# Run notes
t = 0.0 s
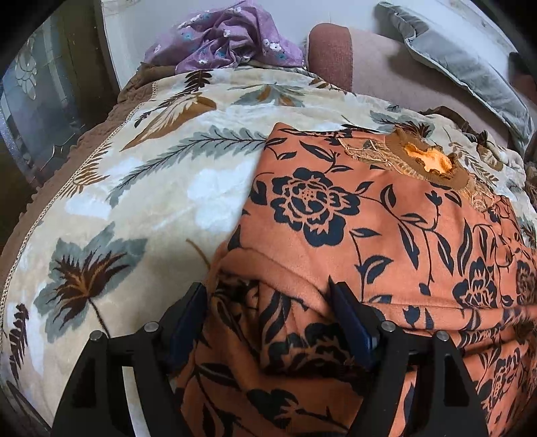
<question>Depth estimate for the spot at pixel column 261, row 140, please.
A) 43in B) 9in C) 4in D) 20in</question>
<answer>B</answer>
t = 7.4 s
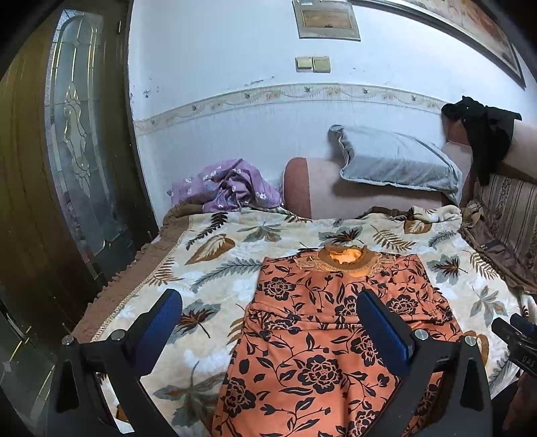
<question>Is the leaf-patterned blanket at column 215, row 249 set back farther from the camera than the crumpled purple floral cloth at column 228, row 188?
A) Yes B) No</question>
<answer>B</answer>
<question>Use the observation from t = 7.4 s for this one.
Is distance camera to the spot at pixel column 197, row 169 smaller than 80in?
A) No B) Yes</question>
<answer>B</answer>
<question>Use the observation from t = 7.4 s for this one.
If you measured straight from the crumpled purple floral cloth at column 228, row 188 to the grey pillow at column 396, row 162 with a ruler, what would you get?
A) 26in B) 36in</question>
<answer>A</answer>
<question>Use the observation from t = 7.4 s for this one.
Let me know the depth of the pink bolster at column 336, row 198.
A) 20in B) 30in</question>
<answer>B</answer>
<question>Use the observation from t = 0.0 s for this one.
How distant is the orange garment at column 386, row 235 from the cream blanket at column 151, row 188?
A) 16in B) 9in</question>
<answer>B</answer>
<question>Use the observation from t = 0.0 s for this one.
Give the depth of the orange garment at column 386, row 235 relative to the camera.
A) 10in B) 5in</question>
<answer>B</answer>
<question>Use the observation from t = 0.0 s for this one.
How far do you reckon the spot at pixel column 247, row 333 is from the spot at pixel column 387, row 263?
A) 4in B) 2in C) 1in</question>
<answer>A</answer>
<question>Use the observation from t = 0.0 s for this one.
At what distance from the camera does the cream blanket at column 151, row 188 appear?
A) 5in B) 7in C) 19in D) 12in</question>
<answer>B</answer>
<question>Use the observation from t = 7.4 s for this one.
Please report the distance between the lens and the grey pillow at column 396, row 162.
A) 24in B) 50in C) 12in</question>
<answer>A</answer>
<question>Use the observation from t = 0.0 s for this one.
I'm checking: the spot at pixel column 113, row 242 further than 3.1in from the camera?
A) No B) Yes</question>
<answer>B</answer>
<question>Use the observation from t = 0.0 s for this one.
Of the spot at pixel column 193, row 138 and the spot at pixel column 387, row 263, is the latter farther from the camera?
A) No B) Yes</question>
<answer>A</answer>
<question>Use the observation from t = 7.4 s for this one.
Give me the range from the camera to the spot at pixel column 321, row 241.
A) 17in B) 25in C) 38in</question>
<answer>B</answer>
